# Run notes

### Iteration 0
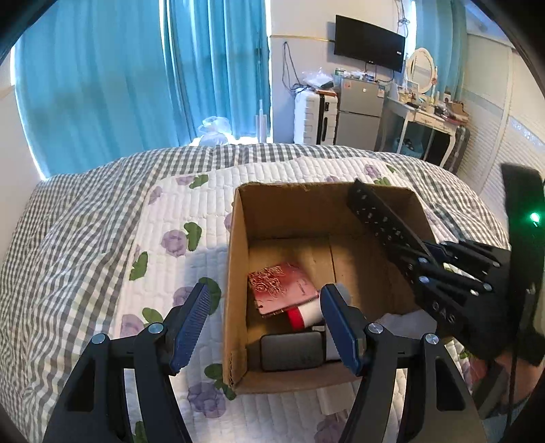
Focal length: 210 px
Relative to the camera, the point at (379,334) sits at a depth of 2.7 in.
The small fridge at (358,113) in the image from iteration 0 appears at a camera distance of 55.1 in.

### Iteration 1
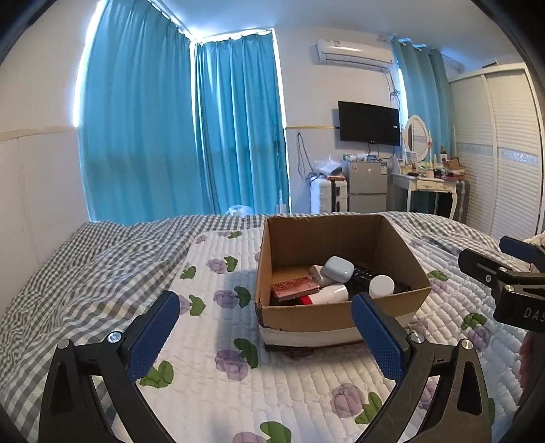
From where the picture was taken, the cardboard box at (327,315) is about 7.9 in away.
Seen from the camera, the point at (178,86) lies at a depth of 57.7 in.
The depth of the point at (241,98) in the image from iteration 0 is 68.1 in.
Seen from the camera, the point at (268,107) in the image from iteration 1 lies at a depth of 77.8 in.
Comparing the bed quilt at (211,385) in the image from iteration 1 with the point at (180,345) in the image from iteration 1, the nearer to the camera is the bed quilt at (211,385) in the image from iteration 1.
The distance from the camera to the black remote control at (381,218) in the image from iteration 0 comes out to 7.1 in.
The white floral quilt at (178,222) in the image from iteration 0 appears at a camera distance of 12.3 in.
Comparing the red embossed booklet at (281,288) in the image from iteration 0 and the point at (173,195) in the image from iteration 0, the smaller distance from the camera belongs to the red embossed booklet at (281,288) in the image from iteration 0.
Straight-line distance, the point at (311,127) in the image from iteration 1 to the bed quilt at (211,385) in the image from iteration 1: 88.1 in.
